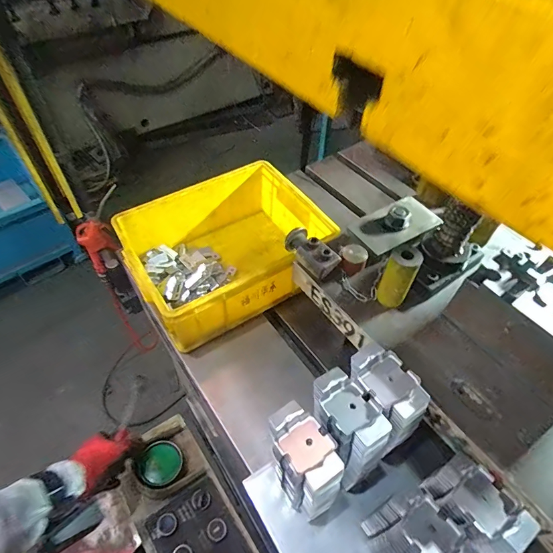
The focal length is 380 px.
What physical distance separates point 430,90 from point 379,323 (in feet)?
1.344

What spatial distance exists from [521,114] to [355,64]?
98 mm

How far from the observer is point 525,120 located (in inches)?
6.34

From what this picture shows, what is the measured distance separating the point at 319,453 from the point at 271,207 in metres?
0.544

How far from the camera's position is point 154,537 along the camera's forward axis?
594mm

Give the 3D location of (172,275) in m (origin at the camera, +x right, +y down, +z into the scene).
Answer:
(-0.192, -0.002, 0.698)

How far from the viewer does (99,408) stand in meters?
1.772

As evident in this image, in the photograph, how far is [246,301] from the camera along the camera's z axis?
669mm

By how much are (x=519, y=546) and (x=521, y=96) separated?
41.9cm

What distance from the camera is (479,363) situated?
522 millimetres

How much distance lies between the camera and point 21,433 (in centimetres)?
171.9

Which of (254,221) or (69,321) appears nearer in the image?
(254,221)

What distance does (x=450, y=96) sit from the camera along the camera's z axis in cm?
18.1

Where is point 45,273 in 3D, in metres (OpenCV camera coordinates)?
(-1.215, -0.015, 1.967)

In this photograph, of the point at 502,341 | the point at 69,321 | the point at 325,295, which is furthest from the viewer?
the point at 69,321

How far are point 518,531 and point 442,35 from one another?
0.451 metres

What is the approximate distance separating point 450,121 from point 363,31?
6.9 cm

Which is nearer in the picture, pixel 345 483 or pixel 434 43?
pixel 434 43

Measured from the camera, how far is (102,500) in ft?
4.117

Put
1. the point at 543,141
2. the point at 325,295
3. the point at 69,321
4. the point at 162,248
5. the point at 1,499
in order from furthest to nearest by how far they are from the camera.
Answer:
the point at 69,321 → the point at 162,248 → the point at 325,295 → the point at 1,499 → the point at 543,141

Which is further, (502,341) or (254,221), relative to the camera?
(254,221)

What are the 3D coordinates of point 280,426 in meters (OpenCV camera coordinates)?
(0.005, 0.169, 0.436)

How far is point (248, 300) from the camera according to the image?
667 mm
